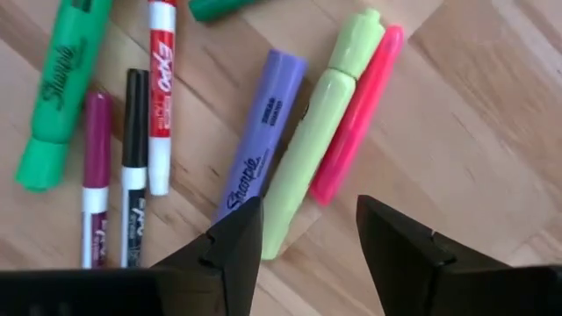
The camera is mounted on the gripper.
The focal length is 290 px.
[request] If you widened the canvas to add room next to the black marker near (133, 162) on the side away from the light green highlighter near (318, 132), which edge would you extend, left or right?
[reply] left
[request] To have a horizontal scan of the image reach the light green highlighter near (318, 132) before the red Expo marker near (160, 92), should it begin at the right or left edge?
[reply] right
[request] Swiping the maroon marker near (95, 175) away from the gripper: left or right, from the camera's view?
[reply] left
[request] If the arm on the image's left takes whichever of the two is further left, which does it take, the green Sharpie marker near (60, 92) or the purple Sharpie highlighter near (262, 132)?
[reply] the green Sharpie marker
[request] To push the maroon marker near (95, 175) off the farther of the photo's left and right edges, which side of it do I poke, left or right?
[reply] left
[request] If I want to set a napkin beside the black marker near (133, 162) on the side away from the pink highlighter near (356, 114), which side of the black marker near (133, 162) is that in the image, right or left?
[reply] left
